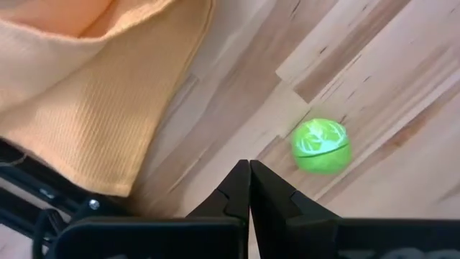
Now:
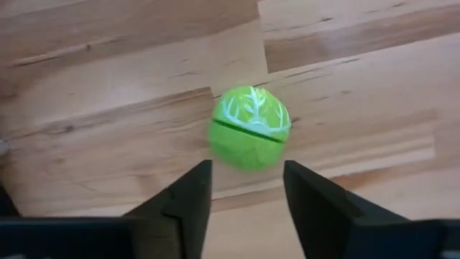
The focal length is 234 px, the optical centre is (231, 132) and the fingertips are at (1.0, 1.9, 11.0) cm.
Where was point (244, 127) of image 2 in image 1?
[320, 152]
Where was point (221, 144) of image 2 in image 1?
[313, 168]
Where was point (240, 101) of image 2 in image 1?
[308, 139]
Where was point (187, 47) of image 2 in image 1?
[251, 122]
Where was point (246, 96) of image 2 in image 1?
[309, 134]
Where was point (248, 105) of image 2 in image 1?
[314, 139]
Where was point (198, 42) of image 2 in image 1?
[256, 116]
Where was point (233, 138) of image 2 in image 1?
[318, 161]
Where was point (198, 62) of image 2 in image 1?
[262, 126]
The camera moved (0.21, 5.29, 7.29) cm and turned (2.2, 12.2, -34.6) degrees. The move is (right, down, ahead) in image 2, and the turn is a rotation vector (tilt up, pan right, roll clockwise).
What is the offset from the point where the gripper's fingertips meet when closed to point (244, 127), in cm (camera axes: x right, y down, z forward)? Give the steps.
In image 1: (320, 152)
Lens distortion: small
Without the rotation = (320, 152) rotated by (-2.2, -12.2, 34.6) degrees = (242, 190)
Shift in y = 190 - 127 = 63 px
Pixels from centre = 190 - 132 = 58 px
Depth = (focal length × move down - pixels from centre × move ahead) / shift = (234 × 5.29 - 58 × 7.29) / 63 = (1237.86 - 422.82) / 63 = 815.04 / 63 = 12.9 cm
Right of the camera = (x - centre x) × depth / focal length = (244 - 231) × 12.9 / 234 = 0.7 cm
Down from the camera = (y - centre y) × depth / focal length = (127 - 132) × 12.9 / 234 = -0.3 cm
Offset = (right, down, depth) - fingertips = (0.7, -0.3, 12.9) - (1.0, 1.9, 11.0) = (-0.3, -2.2, 1.9) cm
Is that point where the fingertips would close? no
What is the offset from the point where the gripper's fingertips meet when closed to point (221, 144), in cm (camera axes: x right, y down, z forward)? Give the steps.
In image 1: (313, 168)
Lens distortion: small
Without the rotation = (313, 168) rotated by (-2.2, -12.2, 34.6) degrees = (228, 200)
Shift in y = 200 - 144 = 56 px
Pixels from centre = 200 - 132 = 68 px
Depth = (focal length × move down - pixels from centre × move ahead) / shift = (234 × 5.29 - 68 × 7.29) / 56 = (1237.86 - 495.72) / 56 = 742.14 / 56 = 13.3 cm
Right of the camera = (x - centre x) × depth / focal length = (221 - 231) × 13.3 / 234 = -0.6 cm
Down from the camera = (y - centre y) × depth / focal length = (144 - 132) × 13.3 / 234 = 0.7 cm
Offset = (right, down, depth) - fingertips = (-0.6, 0.7, 13.3) - (1.0, 1.9, 11.0) = (-1.6, -1.2, 2.3) cm
Is that point where the fingertips would close? no
